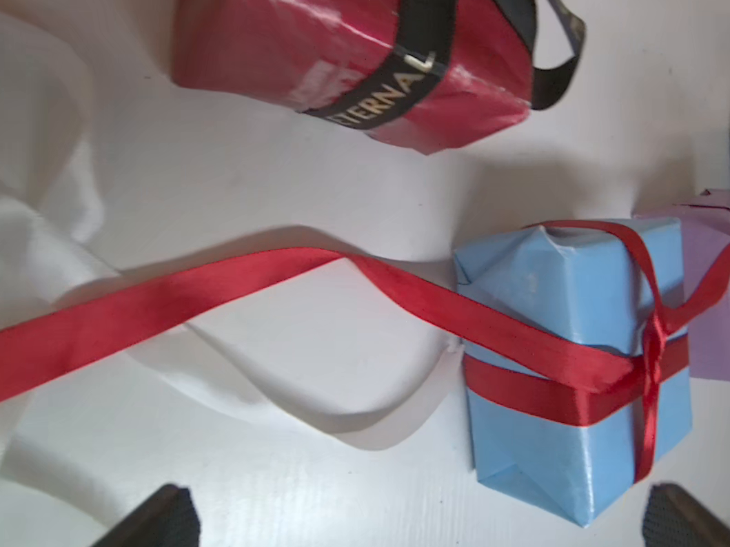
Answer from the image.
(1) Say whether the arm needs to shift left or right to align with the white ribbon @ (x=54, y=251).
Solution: left
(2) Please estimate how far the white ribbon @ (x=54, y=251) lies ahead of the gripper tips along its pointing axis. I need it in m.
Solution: approx. 0.081 m
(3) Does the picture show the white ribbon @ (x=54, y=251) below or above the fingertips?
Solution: above
